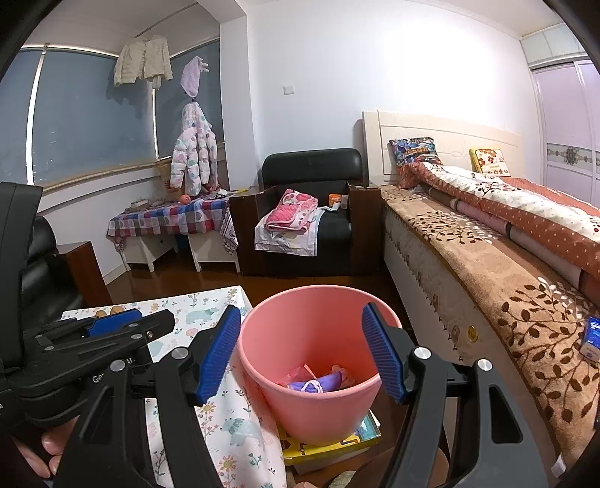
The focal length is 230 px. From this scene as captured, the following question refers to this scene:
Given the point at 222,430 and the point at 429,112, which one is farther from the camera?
the point at 429,112

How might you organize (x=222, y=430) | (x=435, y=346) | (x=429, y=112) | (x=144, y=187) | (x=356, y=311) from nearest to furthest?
(x=222, y=430), (x=356, y=311), (x=435, y=346), (x=429, y=112), (x=144, y=187)

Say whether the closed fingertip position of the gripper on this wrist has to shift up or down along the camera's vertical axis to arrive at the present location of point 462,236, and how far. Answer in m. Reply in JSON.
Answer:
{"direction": "up", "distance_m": 0.070}

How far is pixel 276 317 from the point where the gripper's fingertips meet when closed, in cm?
25.7

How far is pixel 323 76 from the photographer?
1599 mm

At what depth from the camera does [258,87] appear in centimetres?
169.6

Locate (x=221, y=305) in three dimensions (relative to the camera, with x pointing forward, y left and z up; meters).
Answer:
(0.414, 0.152, -0.111)

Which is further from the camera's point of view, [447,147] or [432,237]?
[447,147]

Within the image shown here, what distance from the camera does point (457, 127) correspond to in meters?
1.453

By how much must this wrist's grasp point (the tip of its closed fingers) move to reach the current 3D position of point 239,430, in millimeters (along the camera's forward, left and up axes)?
(51, 66, -155)

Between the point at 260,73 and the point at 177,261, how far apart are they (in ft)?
6.175

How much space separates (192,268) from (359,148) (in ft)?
5.584

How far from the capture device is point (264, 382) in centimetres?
21.2

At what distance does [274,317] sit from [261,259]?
3.672ft

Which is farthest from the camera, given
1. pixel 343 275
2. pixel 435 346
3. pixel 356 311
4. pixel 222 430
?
pixel 343 275

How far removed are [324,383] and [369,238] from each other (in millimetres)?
1052

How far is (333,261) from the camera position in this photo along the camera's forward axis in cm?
137.6

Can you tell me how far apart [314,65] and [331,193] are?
1.214 meters

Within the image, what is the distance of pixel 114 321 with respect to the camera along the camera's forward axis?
0.141 metres

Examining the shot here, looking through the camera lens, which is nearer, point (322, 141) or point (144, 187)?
point (322, 141)

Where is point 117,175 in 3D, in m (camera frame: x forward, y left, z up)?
(1.578, 1.718, 0.677)

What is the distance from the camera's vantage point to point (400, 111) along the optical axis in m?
1.599

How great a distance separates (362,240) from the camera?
51.60 inches

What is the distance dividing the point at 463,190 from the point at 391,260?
541 millimetres

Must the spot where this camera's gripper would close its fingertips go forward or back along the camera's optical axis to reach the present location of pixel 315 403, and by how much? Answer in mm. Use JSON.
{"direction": "forward", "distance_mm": 72}

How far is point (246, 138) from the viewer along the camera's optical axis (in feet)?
5.901

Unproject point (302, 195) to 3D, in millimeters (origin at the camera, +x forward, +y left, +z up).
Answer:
(1572, -8, 362)
